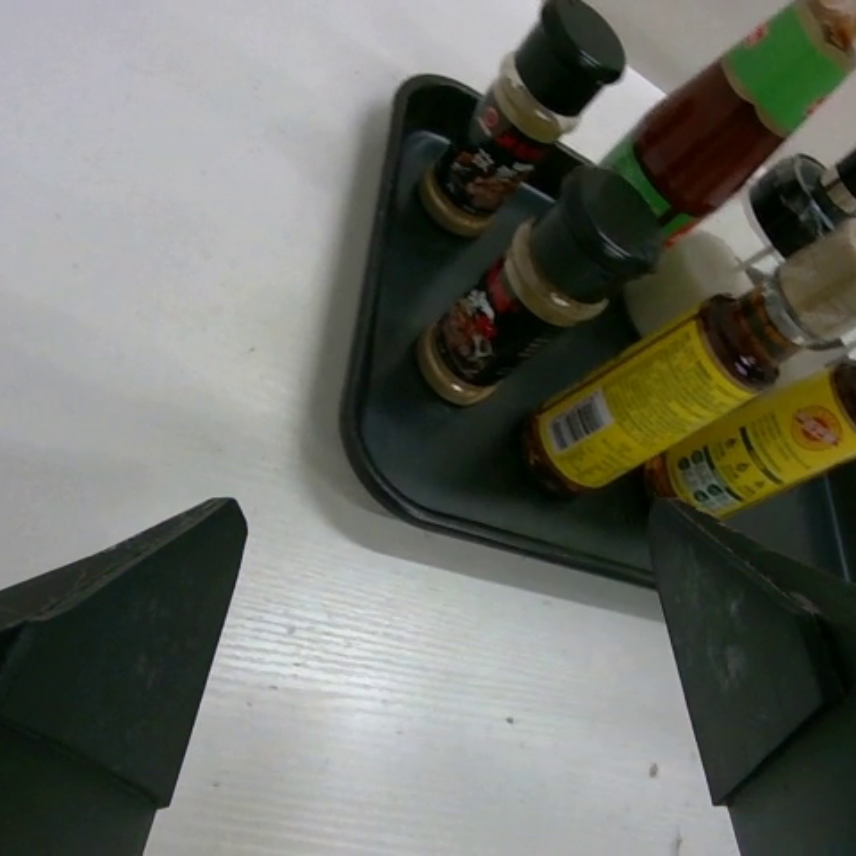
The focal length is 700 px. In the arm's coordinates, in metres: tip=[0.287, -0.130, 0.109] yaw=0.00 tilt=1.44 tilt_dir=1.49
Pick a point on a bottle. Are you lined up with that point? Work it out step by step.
Bottle: at (571, 54)
Spot straight below the gripper: (280, 621)
Offset right in the picture ≈ 0.043 m
Offset up in the picture ≈ 0.192 m
Picture right, in the arm's axes = (cos(yaw), sin(yaw)) = (cos(0.00), sin(0.00)) = (1.000, 0.000)
Picture up, in the arm's axes = (-sin(yaw), cos(yaw)) = (0.000, 1.000)
Move = offset right * picture right + offset up * picture up = 0.043 * (1.000, 0.000) + 0.192 * (0.000, 1.000) = (0.043, 0.192) m
Target = tip + move = (0.287, -0.130) + (0.043, 0.192) = (0.330, 0.062) m
Distance to move = sqrt(0.043^2 + 0.192^2) = 0.197 m
Lined up (within 0.02 m)? 0.197 >= 0.02, so no
